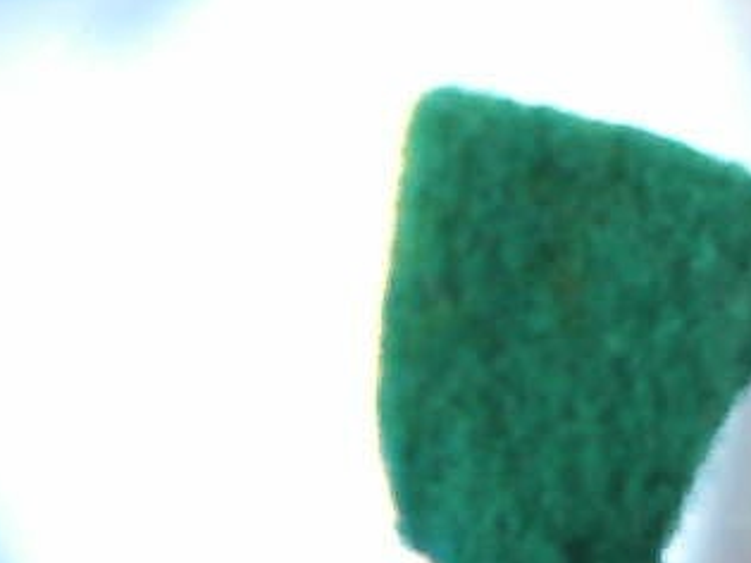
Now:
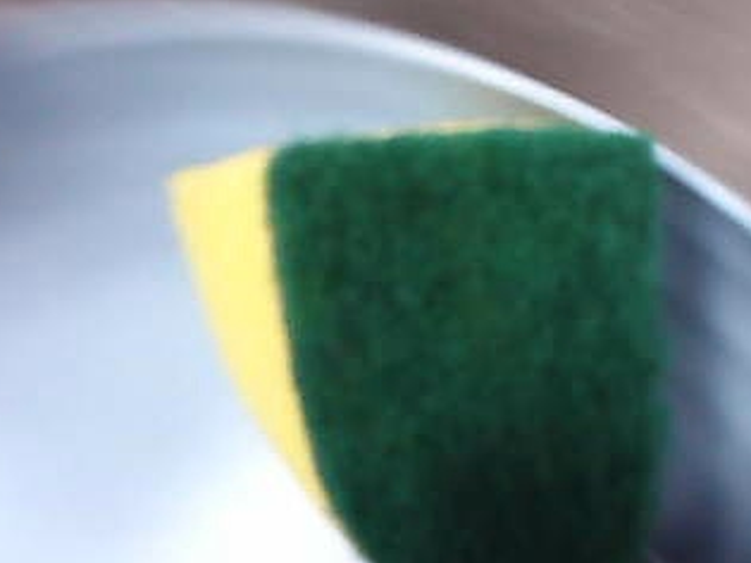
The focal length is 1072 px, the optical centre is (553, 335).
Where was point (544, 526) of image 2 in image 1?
moved
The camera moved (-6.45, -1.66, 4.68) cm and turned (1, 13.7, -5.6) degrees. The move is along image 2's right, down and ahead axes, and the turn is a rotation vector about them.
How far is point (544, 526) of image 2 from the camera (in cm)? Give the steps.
Match in image 1: it moved, so can't triangulate
Depth by eye ≈ 9.7 cm
